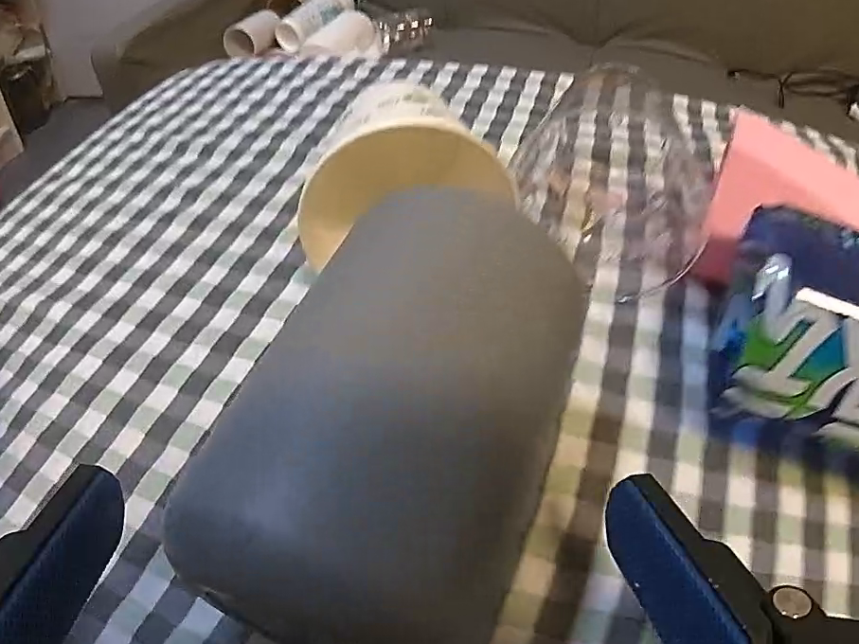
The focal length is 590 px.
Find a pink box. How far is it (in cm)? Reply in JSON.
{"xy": [770, 170], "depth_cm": 16.0}
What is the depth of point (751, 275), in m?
0.134
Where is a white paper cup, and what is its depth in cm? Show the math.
Location: (396, 140)
Edge pixels: (302, 192), (474, 135)
Span in pixels = √((474 − 302)² + (192 − 135)²) = 181 px
Real span ≈ 5.6 cm
Depth = focal length × real span ÷ span in pixels = 590 × 5.6 ÷ 181 = 18.3 cm
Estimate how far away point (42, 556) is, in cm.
7.2
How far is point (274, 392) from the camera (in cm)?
10.7
